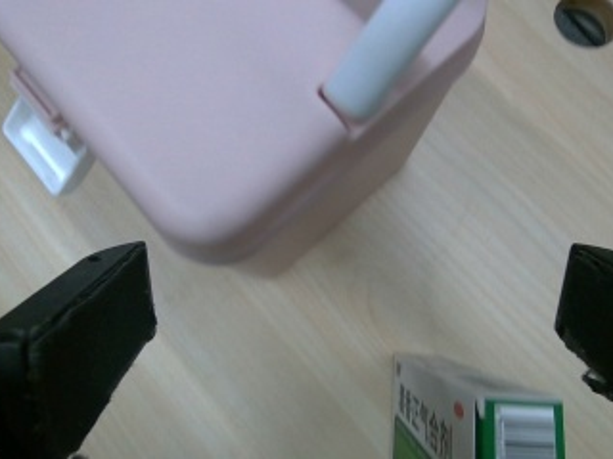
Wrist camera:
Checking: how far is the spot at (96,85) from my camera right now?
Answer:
0.14 m
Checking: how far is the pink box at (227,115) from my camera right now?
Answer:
0.14 m
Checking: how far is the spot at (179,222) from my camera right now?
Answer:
0.13 m
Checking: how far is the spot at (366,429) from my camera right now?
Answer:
0.26 m
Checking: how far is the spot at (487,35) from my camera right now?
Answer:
0.31 m
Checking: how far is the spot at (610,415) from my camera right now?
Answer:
0.25 m
